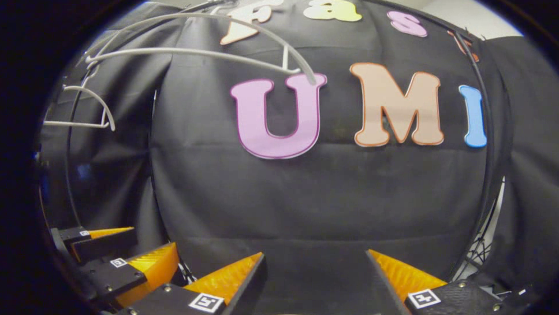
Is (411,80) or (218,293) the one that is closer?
(218,293)

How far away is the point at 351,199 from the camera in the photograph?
484mm

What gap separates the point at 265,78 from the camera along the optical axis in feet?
1.718

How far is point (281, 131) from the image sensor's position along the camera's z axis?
1.693 ft

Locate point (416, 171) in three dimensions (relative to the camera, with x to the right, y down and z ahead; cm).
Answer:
(41.3, 3.6, 45.1)

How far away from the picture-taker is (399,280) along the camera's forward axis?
7.1 cm

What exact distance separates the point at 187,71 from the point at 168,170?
392 millimetres

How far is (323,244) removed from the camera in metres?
0.497

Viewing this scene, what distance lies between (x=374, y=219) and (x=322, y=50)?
0.629 m

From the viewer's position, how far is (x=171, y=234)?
51.2 cm

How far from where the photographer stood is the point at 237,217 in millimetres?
532

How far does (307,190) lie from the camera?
503 millimetres

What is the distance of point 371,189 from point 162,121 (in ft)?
2.423

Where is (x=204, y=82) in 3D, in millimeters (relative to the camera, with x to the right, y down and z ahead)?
(-259, -286, 534)

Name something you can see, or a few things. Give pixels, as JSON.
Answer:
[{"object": "hangers", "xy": [197, 48]}]

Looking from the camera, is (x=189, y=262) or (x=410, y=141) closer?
(x=410, y=141)

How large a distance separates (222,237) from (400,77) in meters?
0.824

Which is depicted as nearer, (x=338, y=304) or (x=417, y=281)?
(x=417, y=281)
